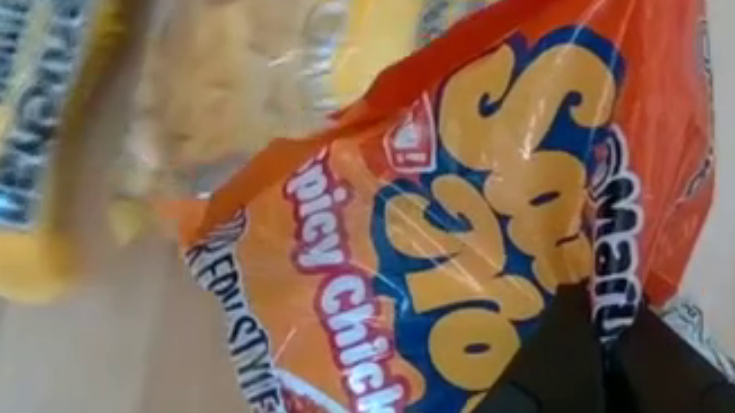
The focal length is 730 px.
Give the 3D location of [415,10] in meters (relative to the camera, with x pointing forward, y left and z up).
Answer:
(0.197, -0.013, 0.053)

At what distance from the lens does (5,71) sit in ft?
0.673

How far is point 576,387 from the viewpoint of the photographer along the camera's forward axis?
0.071m

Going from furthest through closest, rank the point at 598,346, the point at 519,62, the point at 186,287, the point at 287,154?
the point at 186,287, the point at 287,154, the point at 519,62, the point at 598,346

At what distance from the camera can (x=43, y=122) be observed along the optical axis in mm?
205

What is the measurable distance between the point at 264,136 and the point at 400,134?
9.3 cm

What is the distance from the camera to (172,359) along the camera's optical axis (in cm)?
23.1

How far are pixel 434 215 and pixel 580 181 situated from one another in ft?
0.078

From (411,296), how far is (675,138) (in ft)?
0.151

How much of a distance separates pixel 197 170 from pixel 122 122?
0.042 meters

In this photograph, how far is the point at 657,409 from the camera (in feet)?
0.214

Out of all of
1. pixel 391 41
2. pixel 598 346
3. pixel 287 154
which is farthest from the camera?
pixel 391 41

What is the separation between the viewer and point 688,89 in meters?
0.097

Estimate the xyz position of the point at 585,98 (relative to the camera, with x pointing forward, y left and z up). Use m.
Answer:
(0.098, -0.030, 0.015)

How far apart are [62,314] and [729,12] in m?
0.226

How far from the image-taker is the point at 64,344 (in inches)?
9.24

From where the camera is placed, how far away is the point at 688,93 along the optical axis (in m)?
0.097

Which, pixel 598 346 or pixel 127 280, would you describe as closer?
pixel 598 346

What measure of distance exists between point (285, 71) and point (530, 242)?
11.3 cm

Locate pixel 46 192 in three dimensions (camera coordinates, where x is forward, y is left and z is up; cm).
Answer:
(21.1, 8.2, 0.4)

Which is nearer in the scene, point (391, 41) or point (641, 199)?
point (641, 199)

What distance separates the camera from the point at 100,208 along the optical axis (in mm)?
237

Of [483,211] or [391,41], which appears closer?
[483,211]
